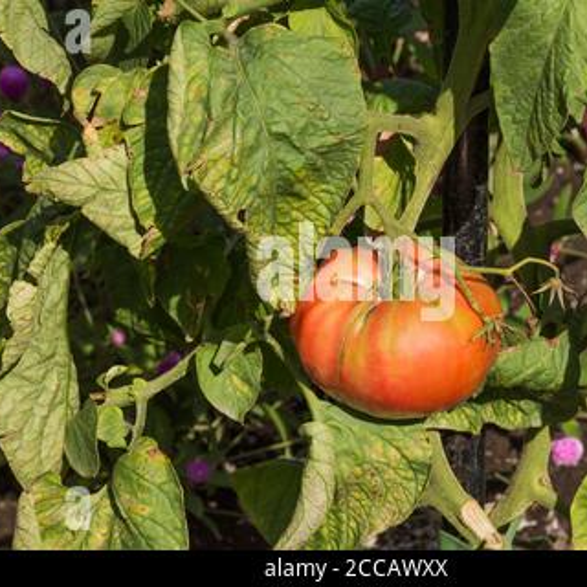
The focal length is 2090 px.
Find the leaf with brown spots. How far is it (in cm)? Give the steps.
Position in the image: (149, 499)
Edge pixels: (136, 443), (162, 549)
Apparent size = sqrt((162 - 136)**2 + (549 - 443)**2) = 109 px
Actual size ~ 5.5 cm
Distance = focal length * actual size / apparent size = 2090 * 5.5 / 109 = 105.5 cm
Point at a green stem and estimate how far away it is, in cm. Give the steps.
Position in the image: (457, 501)
Edge pixels: (430, 433), (492, 549)
Apparent size = sqrt((492 - 430)**2 + (549 - 433)**2) = 132 px
Actual size ~ 7.3 cm
Distance = focal length * actual size / apparent size = 2090 * 7.3 / 132 = 115.6 cm
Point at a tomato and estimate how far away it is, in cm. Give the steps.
Position in the image: (393, 336)
Edge pixels: (290, 320), (496, 354)
Apparent size = sqrt((496 - 290)**2 + (354 - 320)**2) = 209 px
Actual size ~ 10.1 cm
Distance = focal length * actual size / apparent size = 2090 * 10.1 / 209 = 101.0 cm
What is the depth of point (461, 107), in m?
1.084
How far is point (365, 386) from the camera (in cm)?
101.7
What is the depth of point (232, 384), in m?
1.080
